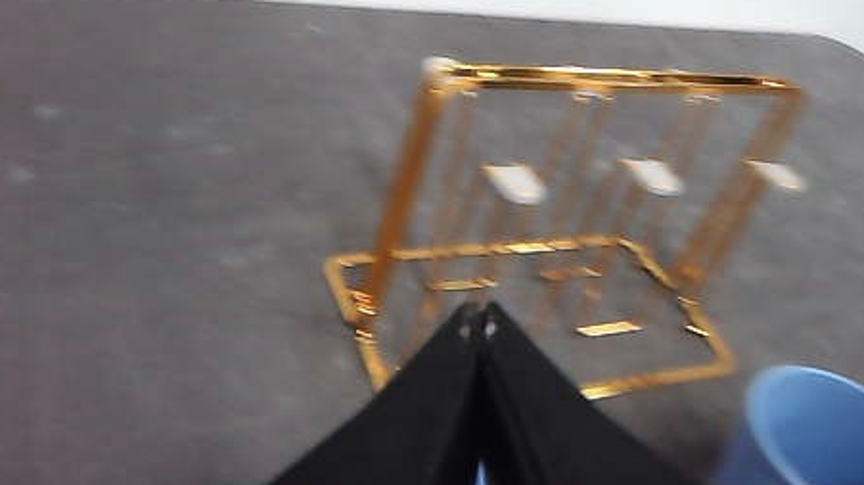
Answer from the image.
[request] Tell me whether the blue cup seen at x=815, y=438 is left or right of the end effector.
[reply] Right, no doubt.
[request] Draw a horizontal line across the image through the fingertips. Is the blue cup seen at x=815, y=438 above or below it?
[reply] The blue cup seen at x=815, y=438 appears below the fingertips in the image.
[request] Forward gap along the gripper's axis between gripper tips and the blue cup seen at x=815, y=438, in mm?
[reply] 214 millimeters ahead.
